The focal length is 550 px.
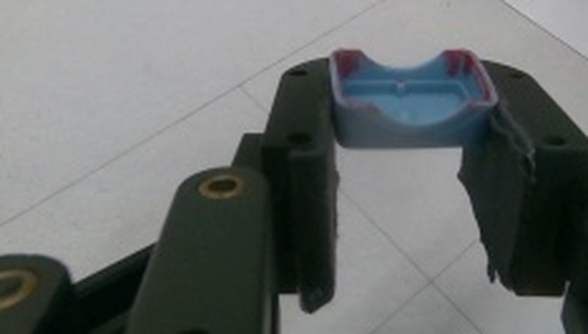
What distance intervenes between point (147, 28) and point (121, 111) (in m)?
0.039

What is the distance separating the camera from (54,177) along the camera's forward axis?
175mm

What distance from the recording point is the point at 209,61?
0.196 m

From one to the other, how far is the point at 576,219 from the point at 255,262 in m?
0.050

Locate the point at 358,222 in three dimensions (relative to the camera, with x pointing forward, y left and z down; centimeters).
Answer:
(15.5, -1.9, 1.6)

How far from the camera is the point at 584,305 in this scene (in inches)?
2.94

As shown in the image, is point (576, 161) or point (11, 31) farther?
point (11, 31)

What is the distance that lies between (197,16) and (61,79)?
0.171 feet

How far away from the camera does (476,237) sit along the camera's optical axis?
0.149 m

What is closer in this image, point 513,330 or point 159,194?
point 513,330

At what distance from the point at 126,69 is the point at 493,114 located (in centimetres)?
14.1

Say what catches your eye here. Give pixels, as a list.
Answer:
- small blue cap (410, 101)

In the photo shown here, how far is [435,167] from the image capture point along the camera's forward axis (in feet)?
0.533

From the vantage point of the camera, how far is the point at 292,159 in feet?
0.267

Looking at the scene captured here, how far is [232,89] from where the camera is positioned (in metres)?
0.188

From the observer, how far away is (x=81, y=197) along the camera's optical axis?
6.70 inches

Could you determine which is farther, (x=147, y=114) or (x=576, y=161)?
(x=147, y=114)

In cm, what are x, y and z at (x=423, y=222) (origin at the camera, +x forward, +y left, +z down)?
(15.3, -3.7, 1.6)
